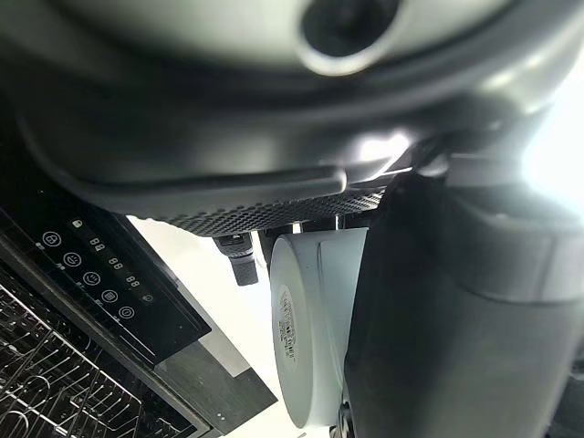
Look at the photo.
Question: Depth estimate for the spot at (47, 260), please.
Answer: 28.7 cm

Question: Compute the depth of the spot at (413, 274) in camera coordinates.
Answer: 6.6 cm

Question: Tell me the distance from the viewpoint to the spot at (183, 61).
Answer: 5.3 cm

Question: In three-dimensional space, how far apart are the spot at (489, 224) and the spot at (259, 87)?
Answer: 5.4 cm

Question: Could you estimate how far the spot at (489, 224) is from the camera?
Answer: 5.5 cm

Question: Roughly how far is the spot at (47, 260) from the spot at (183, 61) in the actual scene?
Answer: 34.5 cm

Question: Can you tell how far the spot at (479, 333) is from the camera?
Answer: 6.0 cm

